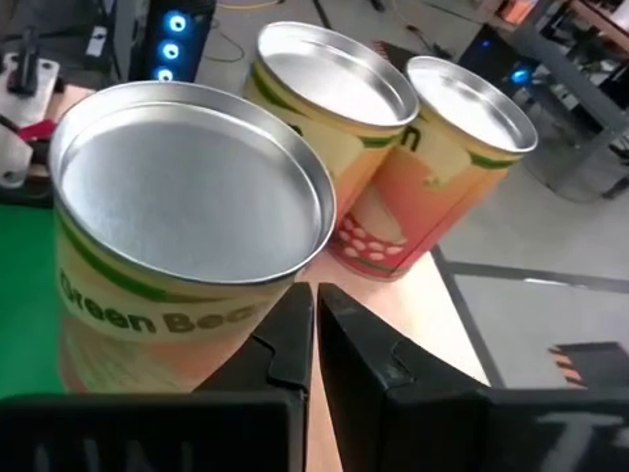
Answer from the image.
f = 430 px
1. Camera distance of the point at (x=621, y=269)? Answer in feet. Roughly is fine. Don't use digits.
Eight feet
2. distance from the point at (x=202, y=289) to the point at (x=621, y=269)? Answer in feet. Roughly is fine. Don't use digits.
Ten feet
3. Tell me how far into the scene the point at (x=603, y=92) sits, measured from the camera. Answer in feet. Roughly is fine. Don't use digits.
Nine feet
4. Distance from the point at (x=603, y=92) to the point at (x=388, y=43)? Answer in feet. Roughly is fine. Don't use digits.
Four feet
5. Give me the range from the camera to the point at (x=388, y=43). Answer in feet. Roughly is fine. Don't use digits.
Ten feet
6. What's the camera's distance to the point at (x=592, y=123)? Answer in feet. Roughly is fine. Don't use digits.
Ten feet
